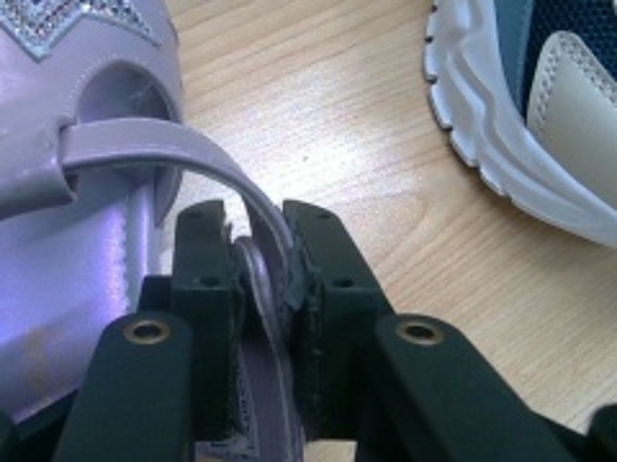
In this image, the depth of the point at <515, 352> is roughly 16.4 centimetres.
The point at <584, 329> has a depth from the camera of 17.5 centimetres.
The distance from the camera to the point at <417, 358> is 7.3 centimetres.
Along the camera's viewing axis, the point at <443, 139> is 18.9 centimetres out.
